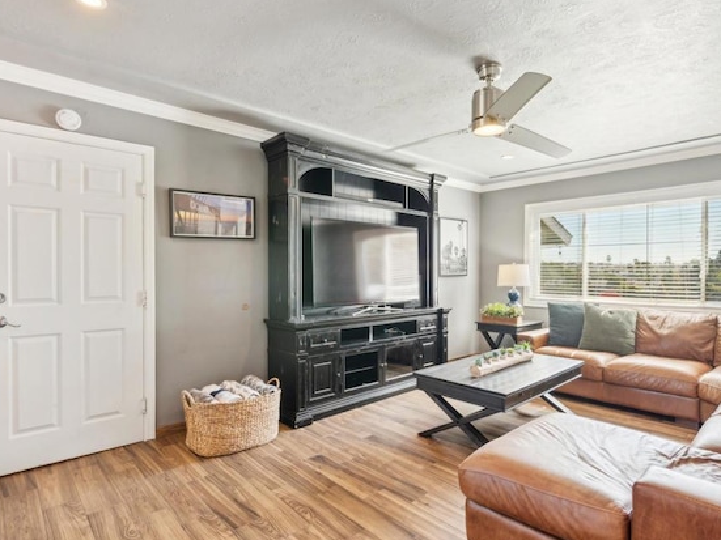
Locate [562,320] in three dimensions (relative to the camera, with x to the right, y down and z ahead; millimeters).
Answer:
(2176, 549, 4361)

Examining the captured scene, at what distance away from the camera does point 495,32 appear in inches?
84.4

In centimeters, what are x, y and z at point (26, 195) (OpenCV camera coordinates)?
(-207, -46, 271)

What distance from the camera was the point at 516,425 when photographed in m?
3.27

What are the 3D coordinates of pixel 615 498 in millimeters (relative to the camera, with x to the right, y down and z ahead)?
(882, 790, 1384)

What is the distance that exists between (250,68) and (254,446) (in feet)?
8.31

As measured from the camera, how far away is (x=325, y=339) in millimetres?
3590

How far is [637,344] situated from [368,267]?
2.76 meters

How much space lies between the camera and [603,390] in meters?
3.62

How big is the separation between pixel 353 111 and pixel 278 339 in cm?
199

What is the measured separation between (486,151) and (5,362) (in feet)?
14.0

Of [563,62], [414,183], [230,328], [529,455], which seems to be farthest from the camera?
[414,183]

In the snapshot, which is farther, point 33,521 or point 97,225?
point 97,225

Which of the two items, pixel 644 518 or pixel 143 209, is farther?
pixel 143 209

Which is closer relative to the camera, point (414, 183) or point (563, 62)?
point (563, 62)

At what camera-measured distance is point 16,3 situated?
2.04 meters

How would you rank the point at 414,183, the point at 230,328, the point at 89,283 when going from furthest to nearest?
the point at 414,183
the point at 230,328
the point at 89,283

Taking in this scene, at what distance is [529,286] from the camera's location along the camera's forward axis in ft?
17.6

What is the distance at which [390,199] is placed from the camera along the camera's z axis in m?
4.72

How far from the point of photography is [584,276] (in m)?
4.95

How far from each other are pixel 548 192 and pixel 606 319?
1.93 m

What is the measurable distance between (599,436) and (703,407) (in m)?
1.89

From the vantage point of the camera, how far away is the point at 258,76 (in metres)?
2.74
